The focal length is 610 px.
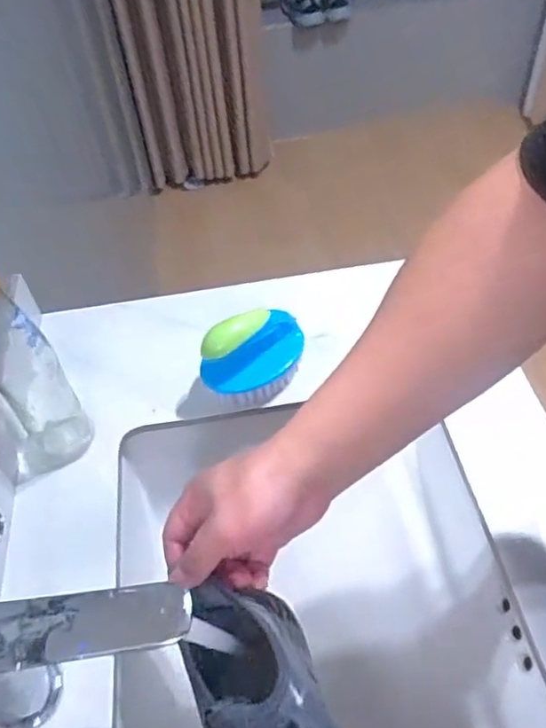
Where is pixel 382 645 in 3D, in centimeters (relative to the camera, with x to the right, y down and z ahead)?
(9.6, 25.0, 54.5)

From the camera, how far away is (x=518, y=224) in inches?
12.76

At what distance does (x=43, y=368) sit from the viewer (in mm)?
517

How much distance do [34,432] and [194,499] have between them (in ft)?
0.707

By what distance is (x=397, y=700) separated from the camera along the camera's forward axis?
1.694 ft

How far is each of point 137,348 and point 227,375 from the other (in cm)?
13.1

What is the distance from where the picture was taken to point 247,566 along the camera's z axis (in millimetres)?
419

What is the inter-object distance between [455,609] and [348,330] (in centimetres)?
28.5

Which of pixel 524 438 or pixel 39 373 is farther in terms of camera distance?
pixel 524 438

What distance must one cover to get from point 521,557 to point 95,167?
55.46 inches

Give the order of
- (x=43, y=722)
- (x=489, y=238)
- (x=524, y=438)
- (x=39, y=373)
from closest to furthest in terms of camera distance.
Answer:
(x=489, y=238) < (x=43, y=722) < (x=39, y=373) < (x=524, y=438)

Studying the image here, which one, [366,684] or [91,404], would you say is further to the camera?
[91,404]

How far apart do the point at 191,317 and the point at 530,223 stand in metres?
0.404

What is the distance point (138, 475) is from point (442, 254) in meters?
0.375

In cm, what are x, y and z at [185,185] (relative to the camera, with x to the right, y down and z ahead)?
(-30.0, -61.2, 205.7)

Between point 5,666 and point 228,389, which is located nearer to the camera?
point 5,666

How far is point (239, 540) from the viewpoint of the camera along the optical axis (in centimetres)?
38.1

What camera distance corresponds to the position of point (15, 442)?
541mm

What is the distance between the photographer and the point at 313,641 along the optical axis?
1.873ft

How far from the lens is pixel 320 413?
37.9cm

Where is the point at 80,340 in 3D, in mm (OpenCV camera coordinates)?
(-203, -24, 630)

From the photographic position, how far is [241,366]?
0.565 meters

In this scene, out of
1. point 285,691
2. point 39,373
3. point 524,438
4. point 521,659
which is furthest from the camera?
point 524,438
